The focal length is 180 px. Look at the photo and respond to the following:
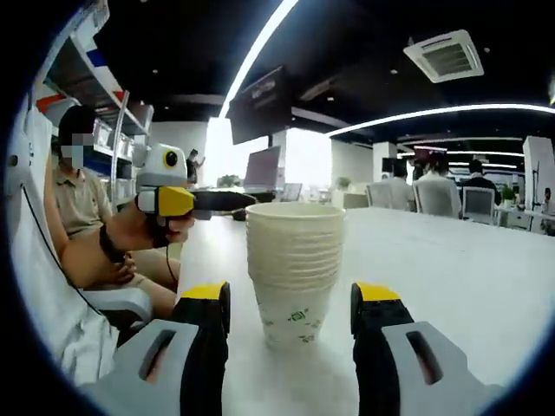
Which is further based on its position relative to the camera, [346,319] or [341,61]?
[341,61]

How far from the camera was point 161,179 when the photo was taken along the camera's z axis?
20.9 cm

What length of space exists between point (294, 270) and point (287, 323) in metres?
0.052

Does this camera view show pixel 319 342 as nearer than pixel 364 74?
Yes

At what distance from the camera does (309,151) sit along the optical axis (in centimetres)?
588.9

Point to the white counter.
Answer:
(451, 269)

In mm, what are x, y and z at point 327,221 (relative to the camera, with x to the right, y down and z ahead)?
(24, 12, 110)

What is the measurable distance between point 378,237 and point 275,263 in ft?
1.637

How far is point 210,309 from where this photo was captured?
0.073 metres

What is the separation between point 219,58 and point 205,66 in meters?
0.353

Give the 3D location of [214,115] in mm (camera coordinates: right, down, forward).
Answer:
(-2075, -2485, 4545)

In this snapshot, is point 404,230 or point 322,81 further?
point 322,81

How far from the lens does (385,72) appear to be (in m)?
2.414

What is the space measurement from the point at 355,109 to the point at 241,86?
3.045 meters

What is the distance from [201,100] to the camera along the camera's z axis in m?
3.530

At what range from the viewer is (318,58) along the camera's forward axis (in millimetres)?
2418

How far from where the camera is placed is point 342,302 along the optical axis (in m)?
0.216

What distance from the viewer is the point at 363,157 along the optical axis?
653.3 centimetres
